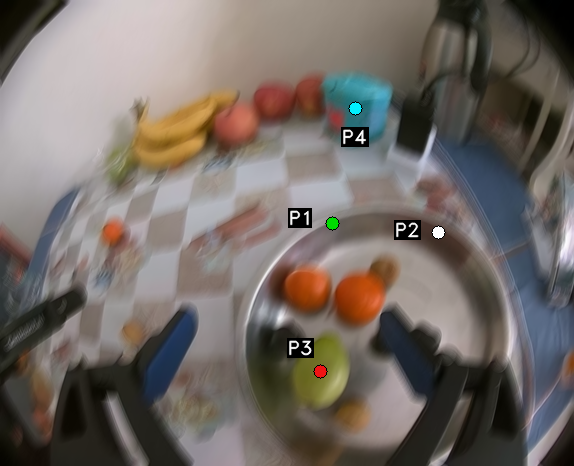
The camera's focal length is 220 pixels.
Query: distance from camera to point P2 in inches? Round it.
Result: 7
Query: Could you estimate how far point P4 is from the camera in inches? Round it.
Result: 9
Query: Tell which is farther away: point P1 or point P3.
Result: point P1
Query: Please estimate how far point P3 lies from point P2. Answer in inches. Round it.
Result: 6
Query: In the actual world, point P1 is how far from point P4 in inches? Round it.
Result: 7
